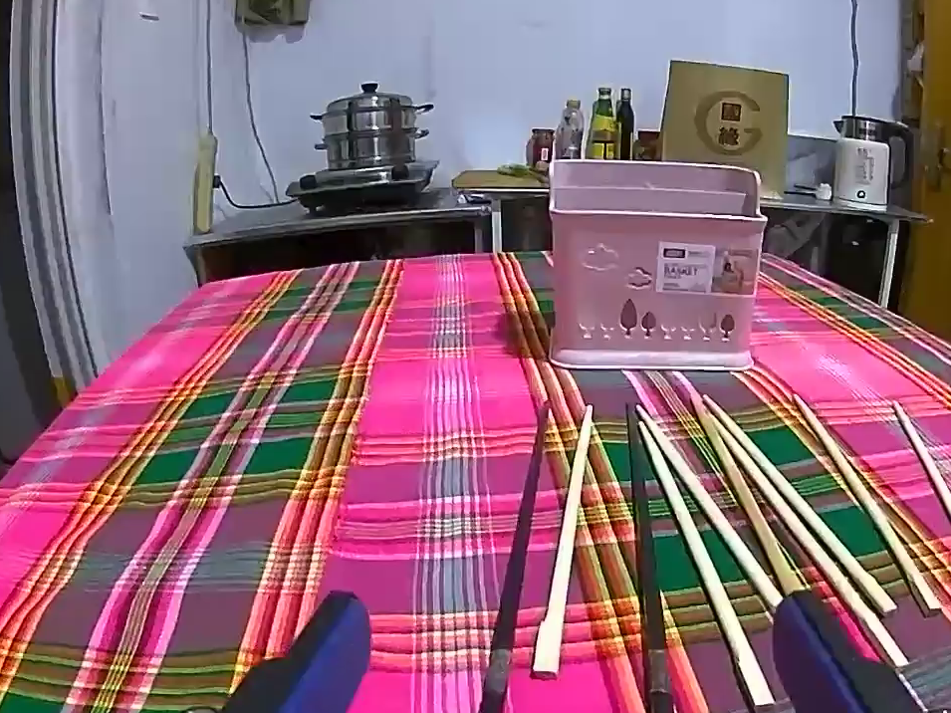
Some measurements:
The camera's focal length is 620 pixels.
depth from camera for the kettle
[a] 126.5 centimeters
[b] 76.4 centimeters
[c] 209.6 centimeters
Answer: [a] 126.5 centimeters
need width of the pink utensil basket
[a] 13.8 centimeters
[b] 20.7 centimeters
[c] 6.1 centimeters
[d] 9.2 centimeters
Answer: [a] 13.8 centimeters
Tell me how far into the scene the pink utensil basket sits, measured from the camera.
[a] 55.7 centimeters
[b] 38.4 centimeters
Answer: [b] 38.4 centimeters
